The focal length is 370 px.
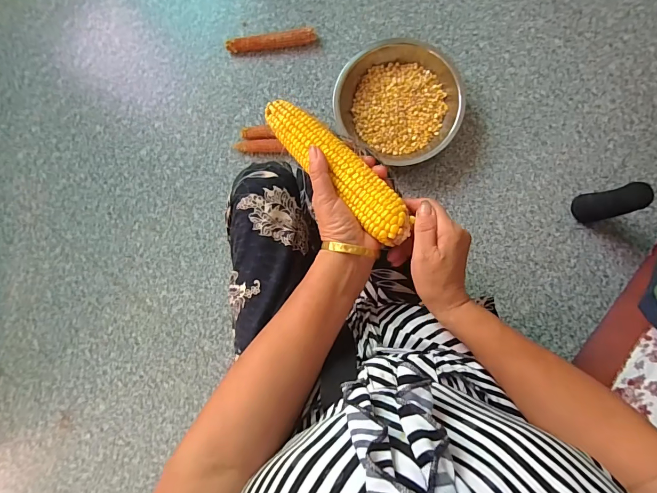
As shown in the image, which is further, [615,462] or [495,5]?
[495,5]

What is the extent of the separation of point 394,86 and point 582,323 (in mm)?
684

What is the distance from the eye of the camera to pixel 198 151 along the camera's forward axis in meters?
0.913

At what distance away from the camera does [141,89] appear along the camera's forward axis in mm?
939

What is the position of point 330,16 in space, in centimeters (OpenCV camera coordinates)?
(0.6, -57.4, 87.7)

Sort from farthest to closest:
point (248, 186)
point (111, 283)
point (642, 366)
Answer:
point (111, 283)
point (642, 366)
point (248, 186)

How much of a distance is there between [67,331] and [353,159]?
2.987ft

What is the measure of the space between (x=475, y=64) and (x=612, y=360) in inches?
26.67

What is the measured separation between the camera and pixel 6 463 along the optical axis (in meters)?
0.939

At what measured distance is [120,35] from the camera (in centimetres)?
95.4

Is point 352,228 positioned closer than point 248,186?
Yes

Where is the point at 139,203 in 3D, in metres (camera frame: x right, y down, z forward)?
(-0.464, -0.112, 0.928)

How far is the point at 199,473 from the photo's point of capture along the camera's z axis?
0.880ft

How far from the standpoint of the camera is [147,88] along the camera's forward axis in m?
0.936

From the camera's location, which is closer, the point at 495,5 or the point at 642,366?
the point at 642,366

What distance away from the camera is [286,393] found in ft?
1.018

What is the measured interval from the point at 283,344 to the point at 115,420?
0.819 m

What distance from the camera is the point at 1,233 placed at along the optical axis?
96.1cm

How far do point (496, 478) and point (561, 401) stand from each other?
16.1cm

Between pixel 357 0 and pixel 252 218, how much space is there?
73.8cm

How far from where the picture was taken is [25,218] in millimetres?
964

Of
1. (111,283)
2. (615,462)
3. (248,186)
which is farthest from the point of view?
(111,283)

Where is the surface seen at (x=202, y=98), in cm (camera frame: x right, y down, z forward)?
(-31.4, -37.5, 91.8)
